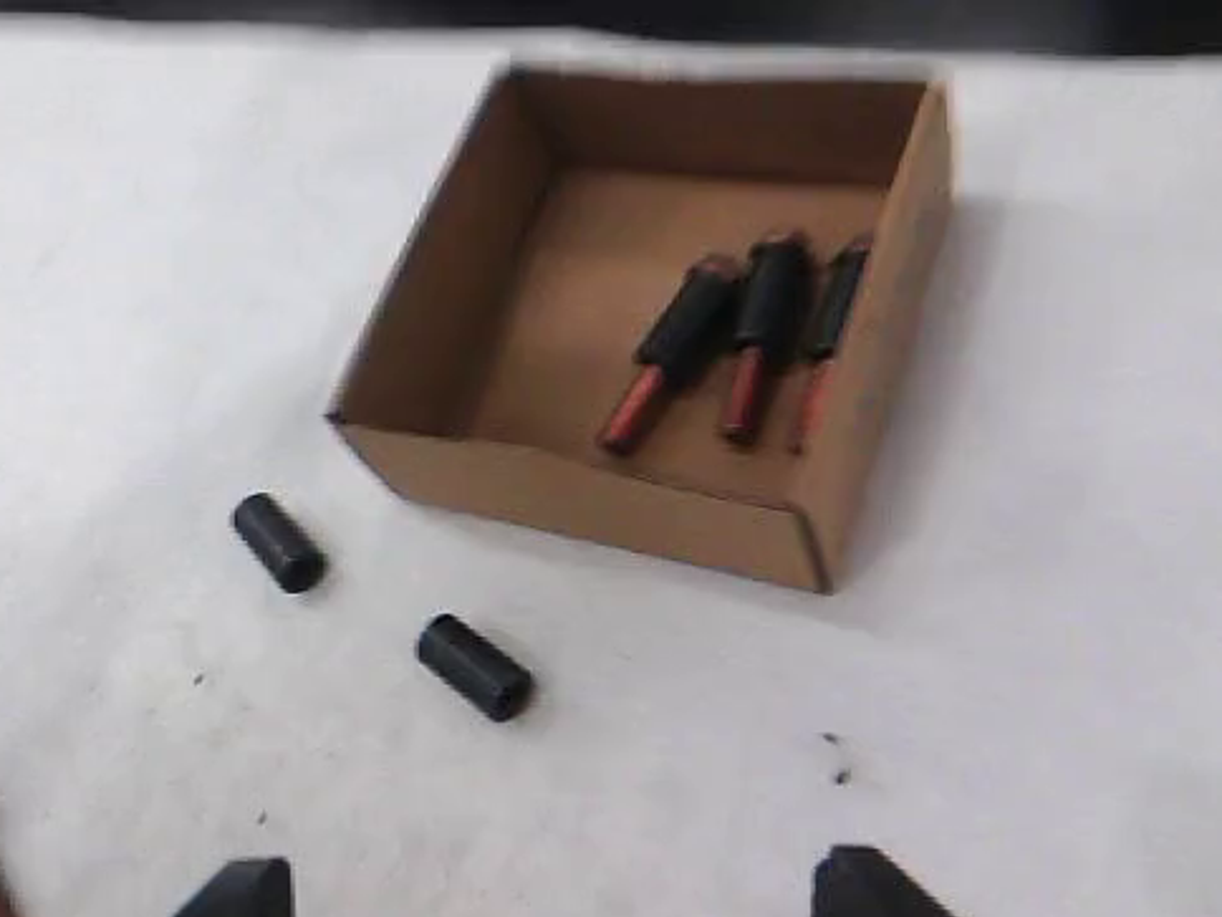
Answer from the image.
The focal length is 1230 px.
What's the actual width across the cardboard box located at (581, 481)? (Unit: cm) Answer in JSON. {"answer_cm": 15.9}
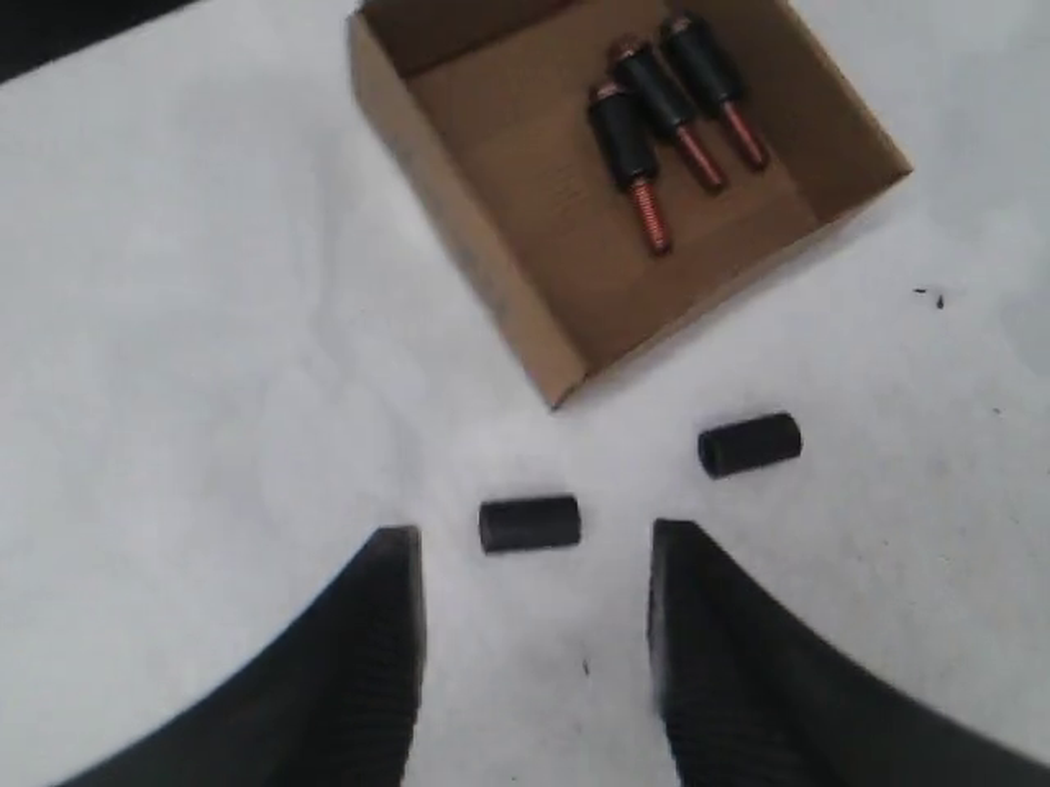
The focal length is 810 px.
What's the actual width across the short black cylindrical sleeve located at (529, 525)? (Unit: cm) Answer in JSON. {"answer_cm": 1.7}
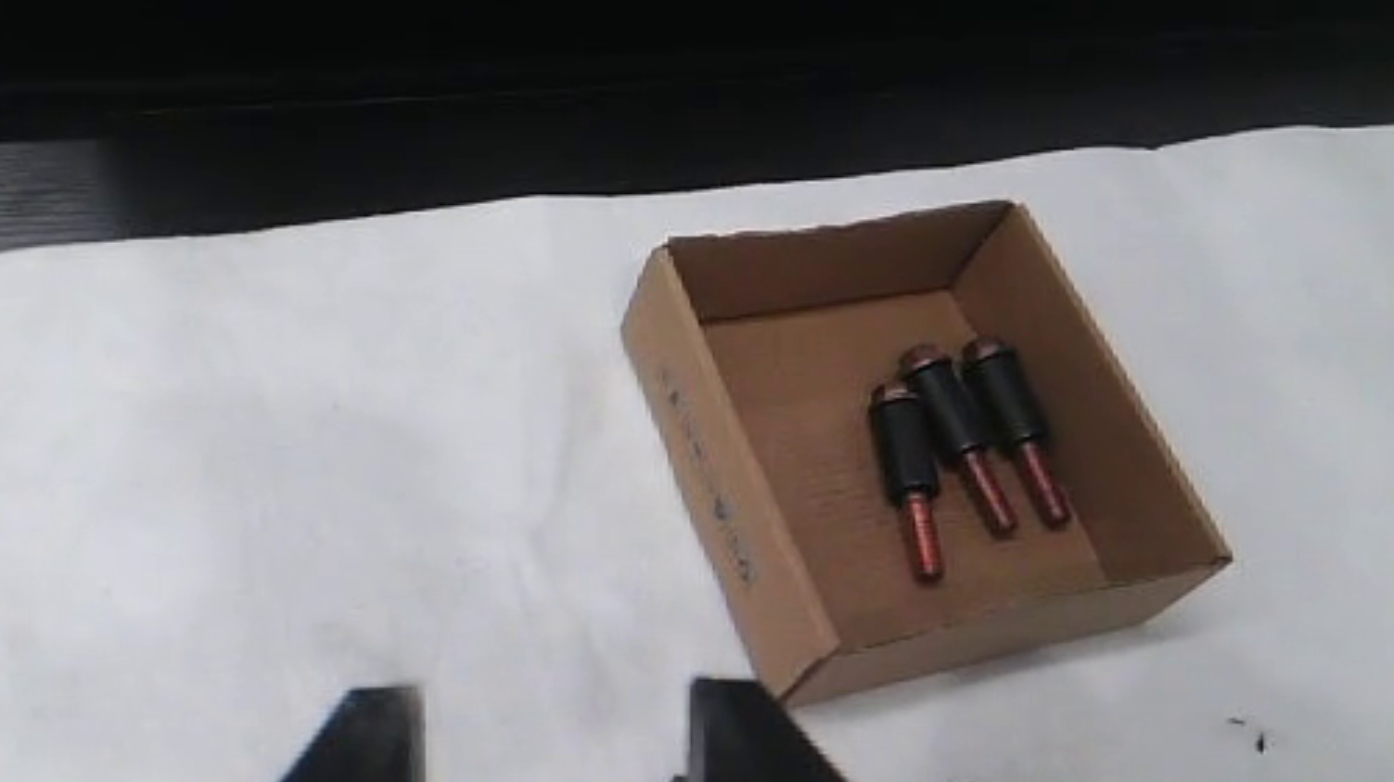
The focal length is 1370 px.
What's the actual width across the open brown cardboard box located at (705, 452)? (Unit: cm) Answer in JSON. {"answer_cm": 15.9}
